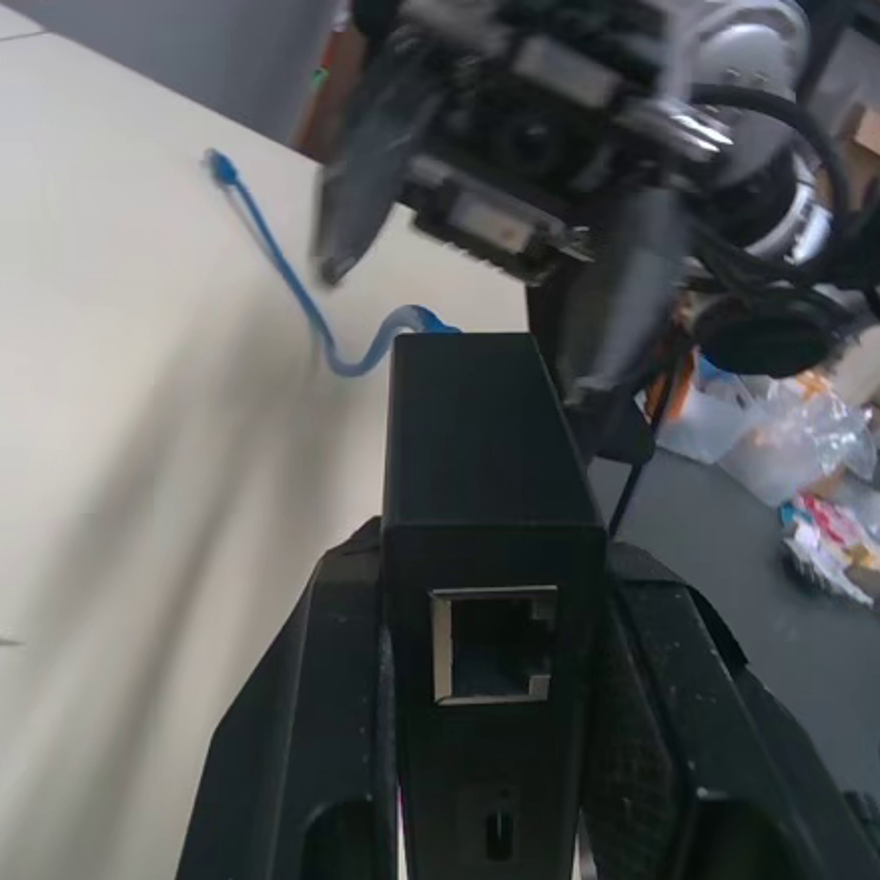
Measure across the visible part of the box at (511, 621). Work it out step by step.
Actual size ~ 2.0 cm
Opposite edges: (385, 626), (595, 619)
Apparent size = sqrt((595 - 385)**2 + (626 - 619)**2) = 210 px
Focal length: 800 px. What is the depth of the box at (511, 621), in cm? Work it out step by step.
Depth = focal length * actual size / apparent size = 800 * 2.0 / 210 = 7.6 cm
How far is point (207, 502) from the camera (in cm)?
26.3
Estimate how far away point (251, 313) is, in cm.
37.1
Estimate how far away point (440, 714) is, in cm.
7.8
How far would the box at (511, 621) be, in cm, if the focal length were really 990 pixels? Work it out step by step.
Depth = focal length * actual size / apparent size = 990 * 2.0 / 210 = 9.4 cm
